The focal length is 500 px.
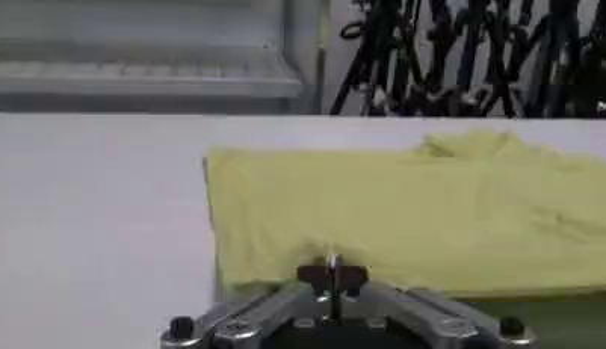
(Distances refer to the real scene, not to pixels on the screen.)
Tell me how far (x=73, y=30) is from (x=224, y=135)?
99.5cm

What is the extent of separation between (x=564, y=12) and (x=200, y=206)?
1.35m

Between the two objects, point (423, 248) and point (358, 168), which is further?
point (358, 168)

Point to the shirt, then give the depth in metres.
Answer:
[466,215], 0.475 metres

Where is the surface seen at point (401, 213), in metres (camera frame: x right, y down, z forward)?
(0.092, 0.036, 0.470)

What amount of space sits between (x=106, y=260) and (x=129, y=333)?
85 millimetres

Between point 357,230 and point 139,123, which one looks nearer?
point 357,230

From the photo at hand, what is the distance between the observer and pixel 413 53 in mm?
1199

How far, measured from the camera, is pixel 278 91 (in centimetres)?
115.2

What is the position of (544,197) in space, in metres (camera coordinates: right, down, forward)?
(0.254, 0.024, 0.526)

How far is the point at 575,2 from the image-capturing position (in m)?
1.38

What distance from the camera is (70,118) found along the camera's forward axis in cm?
66.2

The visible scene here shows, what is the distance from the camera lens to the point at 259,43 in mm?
1495

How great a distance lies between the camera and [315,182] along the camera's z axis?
518 mm

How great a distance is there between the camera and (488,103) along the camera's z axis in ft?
5.25

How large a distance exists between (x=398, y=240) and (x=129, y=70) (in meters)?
0.94

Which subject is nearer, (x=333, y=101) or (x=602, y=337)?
(x=602, y=337)

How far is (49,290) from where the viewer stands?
1.116 feet
